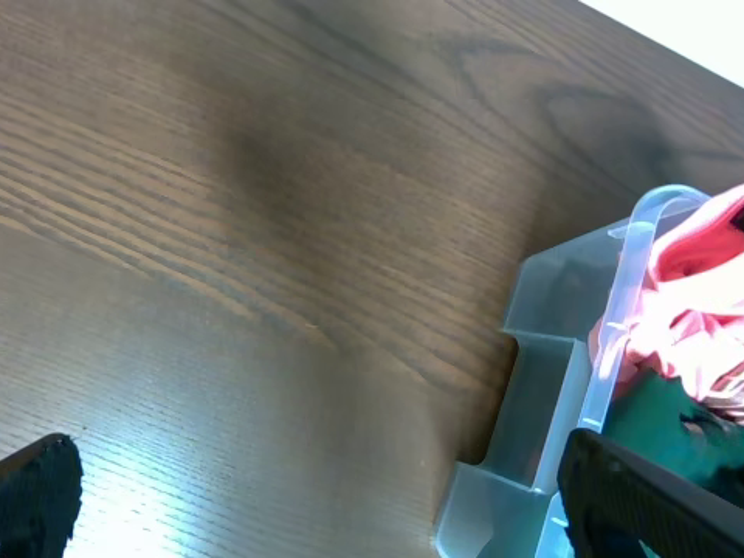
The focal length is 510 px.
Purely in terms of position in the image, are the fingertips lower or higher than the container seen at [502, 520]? higher
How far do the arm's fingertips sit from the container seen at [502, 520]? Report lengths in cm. 27.3
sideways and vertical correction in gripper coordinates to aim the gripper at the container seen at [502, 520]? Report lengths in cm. 12.2 right and 19.8 down
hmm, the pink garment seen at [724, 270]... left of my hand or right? right
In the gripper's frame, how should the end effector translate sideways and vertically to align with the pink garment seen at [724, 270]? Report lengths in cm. 20.4 right and 3.0 down
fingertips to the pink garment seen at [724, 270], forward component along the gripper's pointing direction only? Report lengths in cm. 15.0
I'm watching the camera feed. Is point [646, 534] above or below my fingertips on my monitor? below
